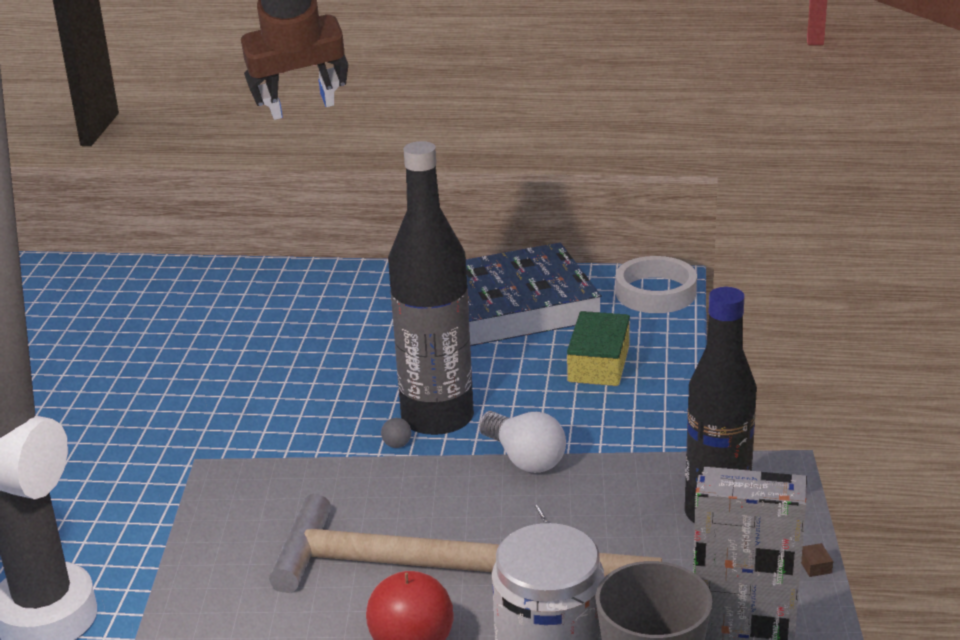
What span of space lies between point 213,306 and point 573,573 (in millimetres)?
770

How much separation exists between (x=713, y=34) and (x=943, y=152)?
1.021m

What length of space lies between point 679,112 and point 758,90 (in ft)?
0.885

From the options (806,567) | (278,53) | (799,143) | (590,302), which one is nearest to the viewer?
(806,567)

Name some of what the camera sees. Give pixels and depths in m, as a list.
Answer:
- bottle (720, 397): 1.326 m
- block (816, 560): 1.333 m

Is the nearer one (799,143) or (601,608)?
(601,608)

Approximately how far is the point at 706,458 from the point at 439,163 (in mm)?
2609

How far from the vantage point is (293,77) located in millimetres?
4462

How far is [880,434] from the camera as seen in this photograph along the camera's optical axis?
2.790 metres

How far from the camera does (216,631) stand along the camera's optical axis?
1.306m

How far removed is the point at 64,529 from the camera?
4.721ft

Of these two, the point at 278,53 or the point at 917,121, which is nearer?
the point at 278,53

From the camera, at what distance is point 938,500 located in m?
2.615

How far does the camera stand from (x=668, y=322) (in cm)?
172.2

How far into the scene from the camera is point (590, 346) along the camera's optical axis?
5.272ft

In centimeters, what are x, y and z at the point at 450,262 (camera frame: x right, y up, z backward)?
(-2.8, 5.5, -146.1)

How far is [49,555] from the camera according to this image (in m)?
1.273

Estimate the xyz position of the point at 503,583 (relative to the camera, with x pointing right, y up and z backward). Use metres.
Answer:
(0.018, -0.203, -1.175)
